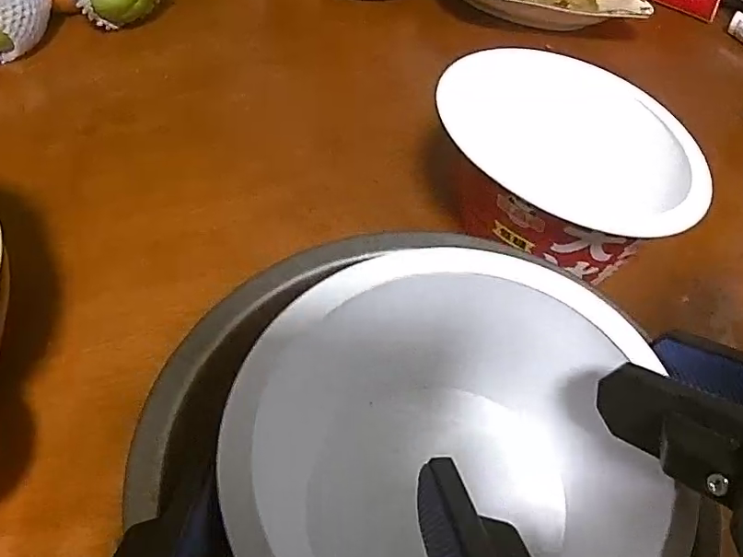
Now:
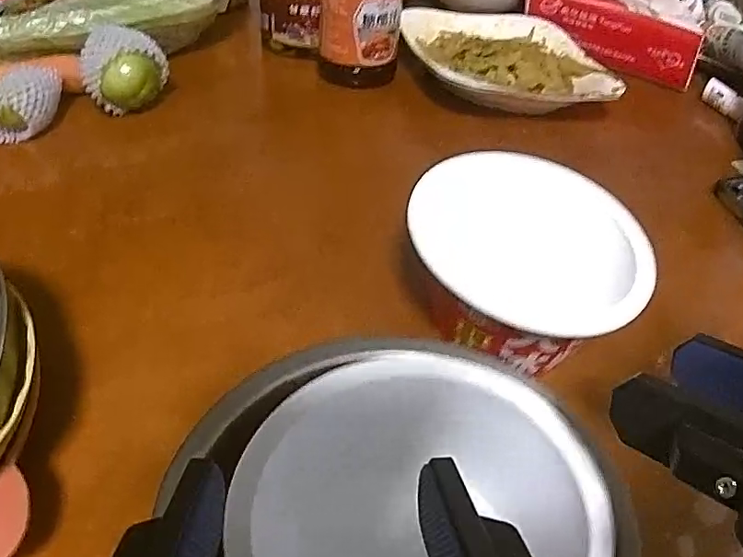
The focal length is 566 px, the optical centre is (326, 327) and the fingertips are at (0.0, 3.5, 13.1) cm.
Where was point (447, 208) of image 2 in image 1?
[480, 96]
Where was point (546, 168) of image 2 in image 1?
[582, 66]
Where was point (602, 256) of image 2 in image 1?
[649, 159]
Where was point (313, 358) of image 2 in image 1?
[317, 261]
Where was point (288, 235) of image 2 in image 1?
[292, 141]
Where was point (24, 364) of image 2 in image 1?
out of view
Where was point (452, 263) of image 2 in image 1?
[487, 152]
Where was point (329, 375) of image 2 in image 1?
[334, 280]
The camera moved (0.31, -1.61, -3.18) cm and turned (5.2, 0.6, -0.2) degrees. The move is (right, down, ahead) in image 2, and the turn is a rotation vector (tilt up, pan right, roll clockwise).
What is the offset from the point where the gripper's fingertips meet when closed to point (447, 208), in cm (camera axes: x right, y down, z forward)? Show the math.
In image 1: (480, 96)
Lens distortion: too large to triangulate
Estimated depth ≈ 23.6 cm
Right of the camera ≈ 5.2 cm
Down from the camera ≈ -5.1 cm
Offset = (right, down, depth) − fingertips = (5.2, -5.1, 23.6) − (0.0, 3.5, 13.1) = (5.2, -8.6, 10.5) cm
If I closed now, would that point be between the fingertips? no
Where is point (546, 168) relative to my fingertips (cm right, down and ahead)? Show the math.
In image 1: (582, 66)
Lens distortion: too large to triangulate
Estimated depth ≈ 25.0 cm
Right of the camera ≈ 10.6 cm
Down from the camera ≈ -7.7 cm
Offset = (right, down, depth) − fingertips = (10.6, -7.7, 25.0) − (0.0, 3.5, 13.1) = (10.6, -11.2, 11.9) cm
If I closed now, would that point be between the fingertips? no
